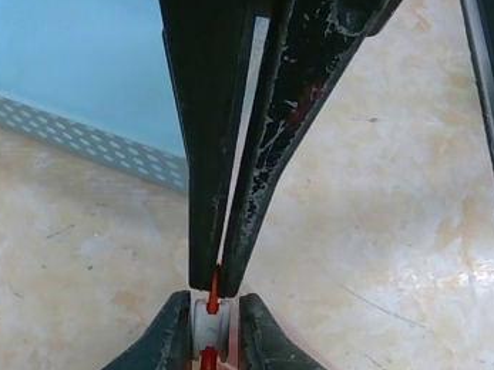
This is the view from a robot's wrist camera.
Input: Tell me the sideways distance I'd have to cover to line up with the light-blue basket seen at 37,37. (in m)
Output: It's 0.161 m to the left.
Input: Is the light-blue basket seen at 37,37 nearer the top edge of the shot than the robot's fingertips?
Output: Yes.
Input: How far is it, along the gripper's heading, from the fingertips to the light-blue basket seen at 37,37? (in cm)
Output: Roughly 36.8 cm ahead of the tips.
